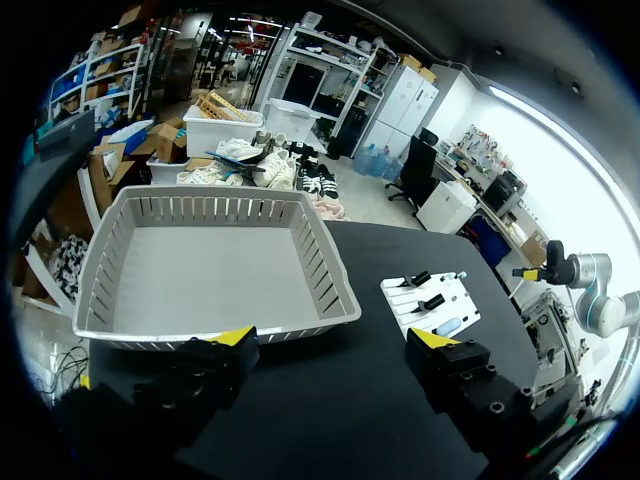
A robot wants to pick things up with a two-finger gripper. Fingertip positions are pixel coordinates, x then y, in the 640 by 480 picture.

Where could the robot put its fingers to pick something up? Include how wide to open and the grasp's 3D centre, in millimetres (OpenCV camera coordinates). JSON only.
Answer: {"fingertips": [[396, 281], [424, 285]], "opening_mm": 80, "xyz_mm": [158, 66, 414]}

